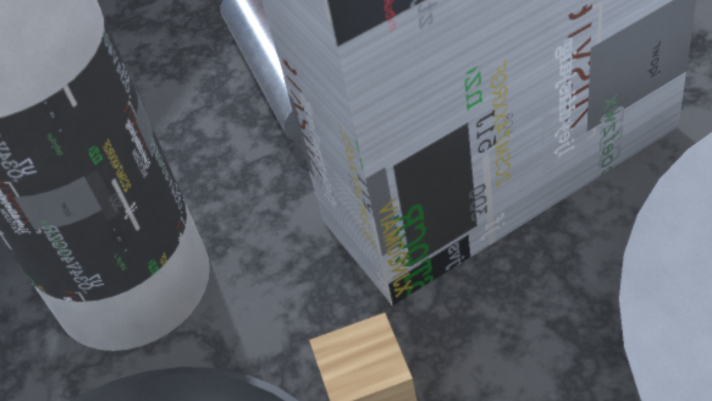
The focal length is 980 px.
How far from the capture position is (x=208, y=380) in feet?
1.301

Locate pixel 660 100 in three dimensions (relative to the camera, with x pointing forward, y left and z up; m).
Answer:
(0.458, -0.143, 0.047)

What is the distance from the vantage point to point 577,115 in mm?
428

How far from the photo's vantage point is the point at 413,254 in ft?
1.395

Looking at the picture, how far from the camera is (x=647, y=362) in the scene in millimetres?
384

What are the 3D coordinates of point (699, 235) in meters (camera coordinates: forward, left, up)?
(0.426, -0.149, -0.015)

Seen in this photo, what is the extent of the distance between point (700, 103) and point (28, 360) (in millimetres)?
348

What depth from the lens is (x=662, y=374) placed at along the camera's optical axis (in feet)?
1.252

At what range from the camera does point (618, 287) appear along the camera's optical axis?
0.431 meters

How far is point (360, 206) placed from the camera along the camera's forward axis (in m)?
0.401

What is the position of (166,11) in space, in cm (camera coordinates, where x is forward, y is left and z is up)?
(60.5, 11.7, 11.7)

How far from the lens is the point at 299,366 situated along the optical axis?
430 mm

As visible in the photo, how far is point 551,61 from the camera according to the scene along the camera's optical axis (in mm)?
393
